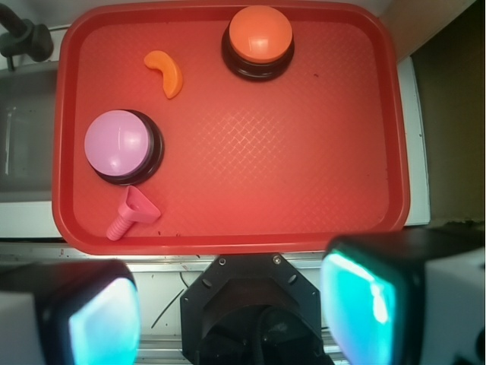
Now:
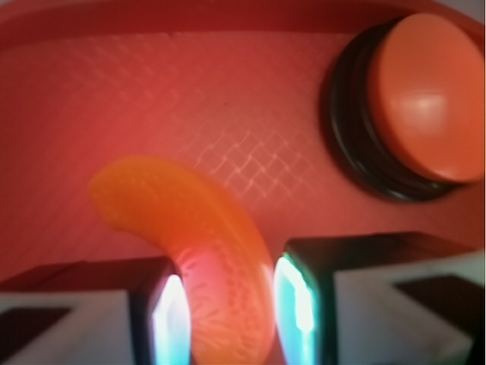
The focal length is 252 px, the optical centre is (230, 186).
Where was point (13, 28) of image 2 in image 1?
[107, 16]
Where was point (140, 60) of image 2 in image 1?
[155, 30]
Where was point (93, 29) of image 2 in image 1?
[138, 19]
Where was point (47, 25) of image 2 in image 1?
[121, 17]
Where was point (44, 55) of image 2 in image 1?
[118, 28]
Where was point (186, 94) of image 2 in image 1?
[171, 42]
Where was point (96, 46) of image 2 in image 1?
[138, 26]
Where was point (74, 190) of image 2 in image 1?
[127, 75]
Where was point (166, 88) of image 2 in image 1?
[164, 40]
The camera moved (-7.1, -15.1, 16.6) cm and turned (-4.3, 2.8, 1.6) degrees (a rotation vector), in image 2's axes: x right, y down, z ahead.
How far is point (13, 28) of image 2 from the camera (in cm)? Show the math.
Same point in image 1: (107, 16)
Lens distortion: too large to triangulate
Depth by eye: about 9.8 cm
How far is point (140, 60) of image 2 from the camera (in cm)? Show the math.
Same point in image 1: (155, 30)
Lens distortion: too large to triangulate
Depth by eye: about 11.1 cm
